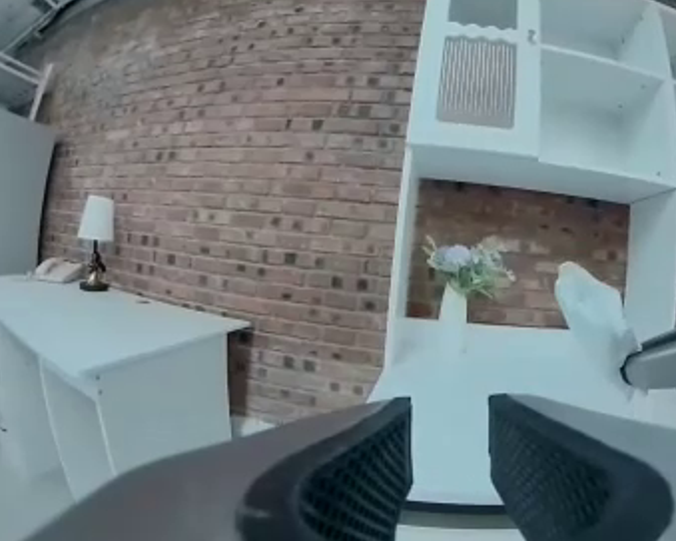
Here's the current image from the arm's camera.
> How far is the spot at [361, 90] from the packet near [593, 302]? Don't use digits.
one hundred seven centimetres
> How far would I have to move to get from the spot at [467, 478] to the spot at [605, 98] in a straight line? Don't use digits.
one hundred six centimetres
> What's the range from the camera to the packet near [593, 302]? Don't use digits.
sixteen centimetres
> camera to the spot at [361, 90] distance pls
Don't use digits.
ninety-nine centimetres
> Depth-wise, the spot at [389, 24] or the spot at [569, 80]: which comes first?
the spot at [569, 80]
